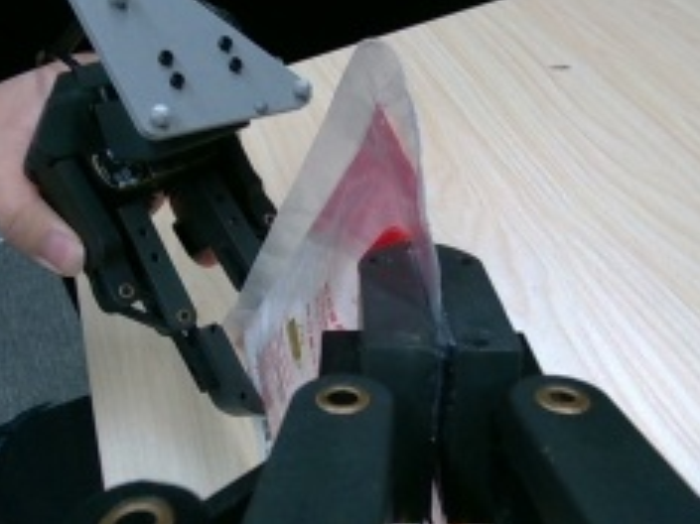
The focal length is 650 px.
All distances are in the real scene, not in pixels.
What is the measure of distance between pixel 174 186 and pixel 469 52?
338 millimetres

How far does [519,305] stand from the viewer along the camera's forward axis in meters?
0.363

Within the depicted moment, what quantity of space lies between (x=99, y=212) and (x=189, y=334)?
5.3 cm

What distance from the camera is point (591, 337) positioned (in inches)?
13.61

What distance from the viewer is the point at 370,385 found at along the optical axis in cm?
7.6

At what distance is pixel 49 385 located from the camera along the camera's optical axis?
108.1 centimetres

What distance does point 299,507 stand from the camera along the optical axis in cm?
5.7

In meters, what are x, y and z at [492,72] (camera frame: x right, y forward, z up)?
(0.110, 0.496, 0.146)

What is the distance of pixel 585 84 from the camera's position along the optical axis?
47.5cm

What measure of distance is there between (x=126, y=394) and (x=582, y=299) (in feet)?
0.846

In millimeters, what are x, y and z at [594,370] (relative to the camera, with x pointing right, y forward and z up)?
(126, 333, -56)

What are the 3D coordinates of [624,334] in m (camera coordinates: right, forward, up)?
(0.147, 0.344, -0.039)

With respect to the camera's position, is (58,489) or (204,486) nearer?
(204,486)

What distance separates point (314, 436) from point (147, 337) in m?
0.332

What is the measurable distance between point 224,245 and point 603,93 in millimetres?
333

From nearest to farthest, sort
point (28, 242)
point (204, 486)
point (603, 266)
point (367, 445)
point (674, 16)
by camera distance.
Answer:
point (367, 445)
point (28, 242)
point (204, 486)
point (603, 266)
point (674, 16)

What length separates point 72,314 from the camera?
3.816 feet

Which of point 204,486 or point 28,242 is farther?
point 204,486

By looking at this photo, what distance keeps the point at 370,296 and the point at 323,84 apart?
1.444 ft

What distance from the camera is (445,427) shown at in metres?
0.083

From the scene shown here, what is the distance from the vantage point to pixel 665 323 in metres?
0.346

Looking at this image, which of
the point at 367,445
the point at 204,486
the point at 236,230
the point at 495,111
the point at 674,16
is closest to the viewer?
the point at 367,445

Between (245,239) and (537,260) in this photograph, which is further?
(537,260)
